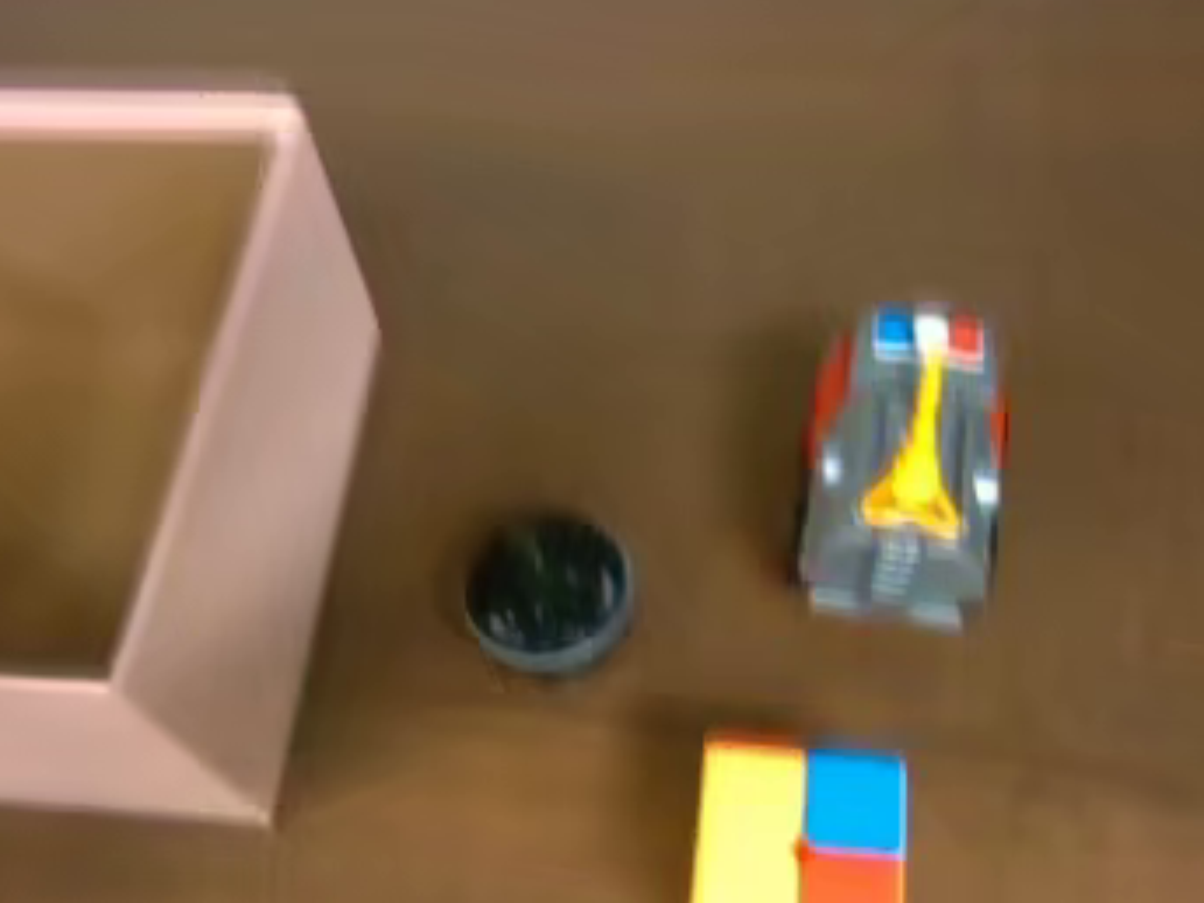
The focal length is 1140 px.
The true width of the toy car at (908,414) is 5.0 cm.
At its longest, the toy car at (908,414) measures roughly 8.6 cm.
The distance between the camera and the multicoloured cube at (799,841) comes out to 27.6 cm.
